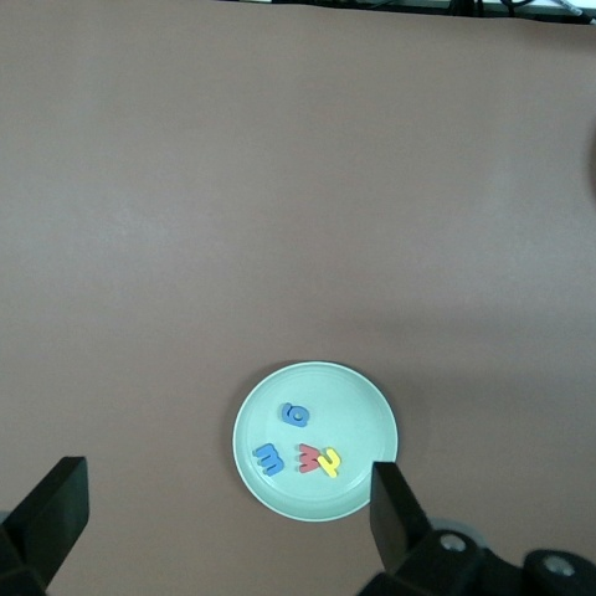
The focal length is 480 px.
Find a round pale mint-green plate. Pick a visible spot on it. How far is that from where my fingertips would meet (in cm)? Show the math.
Where the fingertips would meet: pixel (230, 485), depth: about 16.4 cm
Round pale mint-green plate: pixel (349, 421), depth: about 60.2 cm
Ahead = object depth - fingertip depth = 60.2 - 16.4 = 43.8 cm
Right of the fingertips: about 12.1 cm
Down from the fingertips: about 8.6 cm
Total distance = sqrt(ahead^2 + right^2 + down^2) = sqrt(43.8^2 + 12.1^2 + 8.6^2) = 46.2 cm
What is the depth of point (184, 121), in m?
0.584
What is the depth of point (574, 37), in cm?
57.7
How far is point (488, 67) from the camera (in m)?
0.579
